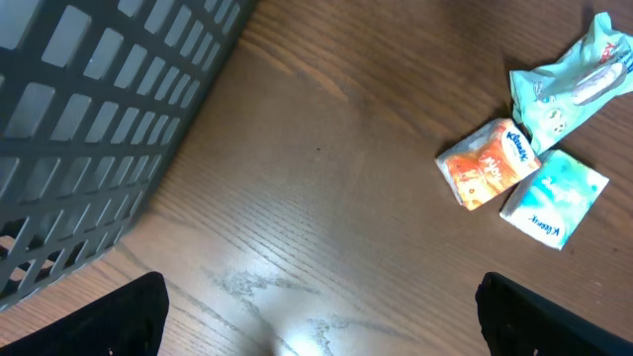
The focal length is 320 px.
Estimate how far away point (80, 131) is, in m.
0.170
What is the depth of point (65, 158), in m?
0.170
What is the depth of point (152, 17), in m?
0.176
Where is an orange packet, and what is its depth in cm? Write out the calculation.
Location: (489, 162)
Edge pixels: (450, 185), (525, 138)
Apparent size = sqrt((525 - 450)^2 + (185 - 138)^2) = 89 px
True size: about 7.3 cm
Depth = focal length * true size / apparent size = 320 * 7.3 / 89 = 26.2 cm
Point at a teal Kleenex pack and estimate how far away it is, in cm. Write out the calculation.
Location: (552, 198)
Edge pixels: (528, 234), (578, 161)
Apparent size = sqrt((578 - 528)^2 + (234 - 161)^2) = 88 px
True size: about 7.4 cm
Depth = focal length * true size / apparent size = 320 * 7.4 / 88 = 26.9 cm
